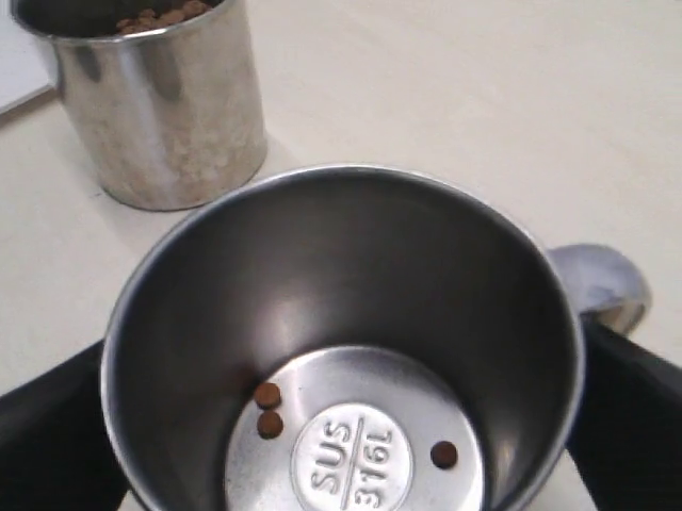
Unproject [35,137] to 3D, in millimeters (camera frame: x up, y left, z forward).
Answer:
(50, 155, 270)

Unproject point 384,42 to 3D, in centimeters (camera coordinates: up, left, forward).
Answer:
(12.1, -2.8, 33.1)

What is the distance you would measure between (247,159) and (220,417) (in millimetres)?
137

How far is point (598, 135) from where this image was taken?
26.0 cm

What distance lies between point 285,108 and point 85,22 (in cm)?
10.0

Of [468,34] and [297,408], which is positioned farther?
[468,34]

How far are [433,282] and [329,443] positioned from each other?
45 mm

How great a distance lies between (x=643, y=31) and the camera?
0.331 meters

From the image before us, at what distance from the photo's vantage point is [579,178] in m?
0.240

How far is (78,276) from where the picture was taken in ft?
0.685

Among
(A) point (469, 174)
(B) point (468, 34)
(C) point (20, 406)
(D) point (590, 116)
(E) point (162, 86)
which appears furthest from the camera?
(B) point (468, 34)

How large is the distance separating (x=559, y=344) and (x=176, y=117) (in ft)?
0.516

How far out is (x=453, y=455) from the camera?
120 mm

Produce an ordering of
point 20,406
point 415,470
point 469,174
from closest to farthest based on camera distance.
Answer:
point 20,406 → point 415,470 → point 469,174

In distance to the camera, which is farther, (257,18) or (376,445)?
(257,18)

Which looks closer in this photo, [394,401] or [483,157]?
[394,401]

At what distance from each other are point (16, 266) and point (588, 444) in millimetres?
212

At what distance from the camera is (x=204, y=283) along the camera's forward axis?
115mm

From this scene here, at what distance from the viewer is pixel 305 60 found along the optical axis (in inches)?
12.50

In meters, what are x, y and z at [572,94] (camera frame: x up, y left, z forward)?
(0.076, -0.126, 0.286)

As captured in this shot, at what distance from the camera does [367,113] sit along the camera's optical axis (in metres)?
0.279

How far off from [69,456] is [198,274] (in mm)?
48

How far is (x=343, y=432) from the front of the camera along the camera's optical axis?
0.125 m
